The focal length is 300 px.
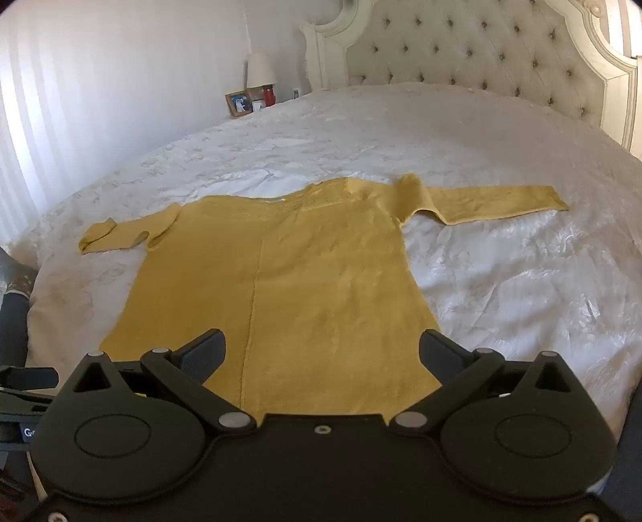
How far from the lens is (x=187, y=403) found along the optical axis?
0.063 meters

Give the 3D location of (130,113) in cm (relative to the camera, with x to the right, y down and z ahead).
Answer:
(-104.3, -83.1, 118.8)

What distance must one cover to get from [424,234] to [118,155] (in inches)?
62.83

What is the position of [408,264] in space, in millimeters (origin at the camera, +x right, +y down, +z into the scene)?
(97, -6, 346)

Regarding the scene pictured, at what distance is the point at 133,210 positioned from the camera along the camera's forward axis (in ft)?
1.918

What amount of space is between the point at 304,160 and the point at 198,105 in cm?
132.0

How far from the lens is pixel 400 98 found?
3.291ft

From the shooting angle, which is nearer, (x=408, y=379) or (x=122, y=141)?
(x=408, y=379)

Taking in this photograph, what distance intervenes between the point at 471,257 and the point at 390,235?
4.45 inches

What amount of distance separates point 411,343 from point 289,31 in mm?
1881

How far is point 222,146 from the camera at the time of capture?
84.9 centimetres

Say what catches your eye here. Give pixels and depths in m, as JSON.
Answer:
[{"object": "white bedspread", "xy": [502, 281], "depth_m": 0.325}, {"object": "tufted headboard", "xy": [482, 52], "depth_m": 0.861}]

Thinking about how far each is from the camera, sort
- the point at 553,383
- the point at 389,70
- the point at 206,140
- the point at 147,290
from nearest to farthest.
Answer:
the point at 553,383 → the point at 147,290 → the point at 206,140 → the point at 389,70

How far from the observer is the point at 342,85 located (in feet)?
4.509

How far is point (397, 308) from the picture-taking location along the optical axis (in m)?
0.293

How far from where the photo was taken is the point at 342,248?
0.373 m

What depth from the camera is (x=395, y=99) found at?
3.287 ft

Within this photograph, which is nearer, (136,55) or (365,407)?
(365,407)
